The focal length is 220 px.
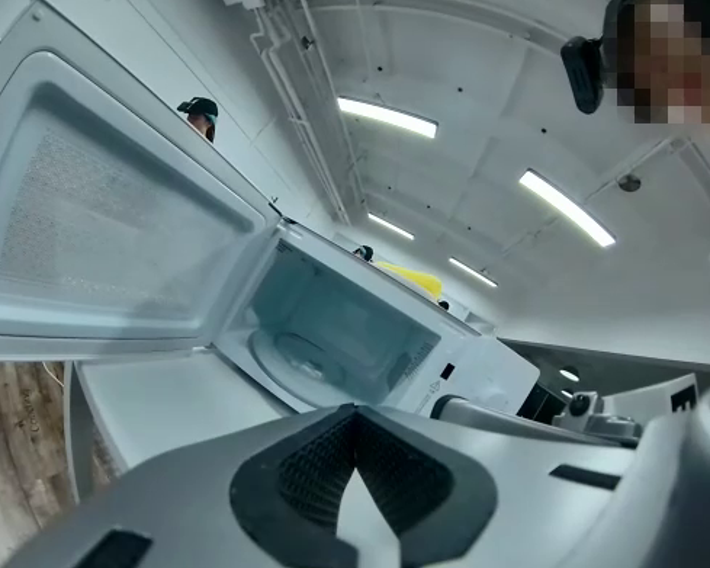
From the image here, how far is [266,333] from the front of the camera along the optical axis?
1.387 ft

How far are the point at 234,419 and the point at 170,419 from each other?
7.8 cm

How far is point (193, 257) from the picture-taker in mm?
221

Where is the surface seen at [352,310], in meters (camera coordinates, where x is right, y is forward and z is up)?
(-0.007, 0.558, -0.067)

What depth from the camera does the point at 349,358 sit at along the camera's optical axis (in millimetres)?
539

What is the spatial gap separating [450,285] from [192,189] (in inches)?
210.44

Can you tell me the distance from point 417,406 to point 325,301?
0.359 metres

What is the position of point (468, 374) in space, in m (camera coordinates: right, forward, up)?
(0.146, 0.251, -0.116)

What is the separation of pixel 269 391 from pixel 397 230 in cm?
510.2

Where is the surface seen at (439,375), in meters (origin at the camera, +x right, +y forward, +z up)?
(0.114, 0.271, -0.124)

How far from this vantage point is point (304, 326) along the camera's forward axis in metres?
0.563

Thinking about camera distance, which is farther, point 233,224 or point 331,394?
point 331,394

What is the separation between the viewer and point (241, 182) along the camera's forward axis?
8.50 inches

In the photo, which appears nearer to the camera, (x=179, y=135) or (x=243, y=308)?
(x=179, y=135)

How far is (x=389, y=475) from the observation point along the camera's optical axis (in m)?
0.073

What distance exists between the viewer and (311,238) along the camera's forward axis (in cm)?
31.4

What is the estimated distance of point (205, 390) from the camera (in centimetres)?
23.1

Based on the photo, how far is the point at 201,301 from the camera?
0.254 metres

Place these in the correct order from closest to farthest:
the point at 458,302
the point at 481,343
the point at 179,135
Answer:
the point at 179,135
the point at 481,343
the point at 458,302

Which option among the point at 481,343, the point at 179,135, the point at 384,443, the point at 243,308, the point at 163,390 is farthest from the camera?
the point at 243,308

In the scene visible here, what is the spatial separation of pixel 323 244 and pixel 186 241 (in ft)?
0.573

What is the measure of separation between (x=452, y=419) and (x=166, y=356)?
12.78 inches
